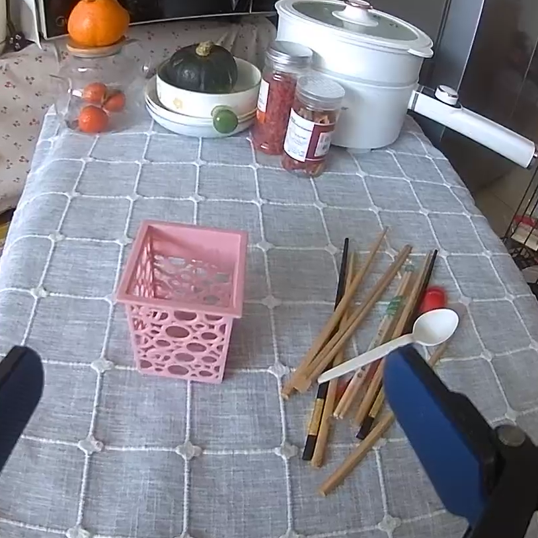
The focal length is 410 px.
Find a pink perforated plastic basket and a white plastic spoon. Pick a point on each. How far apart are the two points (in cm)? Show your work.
Pink perforated plastic basket: pixel (180, 289), depth ~ 33.3 cm
White plastic spoon: pixel (436, 326), depth ~ 34.2 cm
Difference in the image plane ~ 24.6 cm
Depth difference = 34.2 - 33.3 = 0.9 cm
Total distance = sqrt(difference in the image plane**2 + depth difference**2) = sqrt(24.6**2 + 0.9**2) = 24.6 cm
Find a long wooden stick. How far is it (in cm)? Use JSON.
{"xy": [374, 295], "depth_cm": 37.2}
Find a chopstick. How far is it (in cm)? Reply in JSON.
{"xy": [301, 373], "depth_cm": 30.3}
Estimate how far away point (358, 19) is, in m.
0.488
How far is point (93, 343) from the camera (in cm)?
32.6
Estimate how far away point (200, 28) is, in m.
0.688
